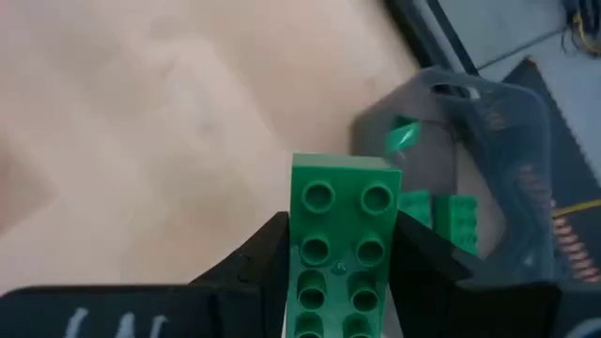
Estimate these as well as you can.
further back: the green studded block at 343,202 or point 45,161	Point 45,161
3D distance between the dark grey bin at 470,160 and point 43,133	340 millimetres
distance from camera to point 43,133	177 millimetres
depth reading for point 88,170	185 millimetres
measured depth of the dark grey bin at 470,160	296 millimetres
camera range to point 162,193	199 millimetres
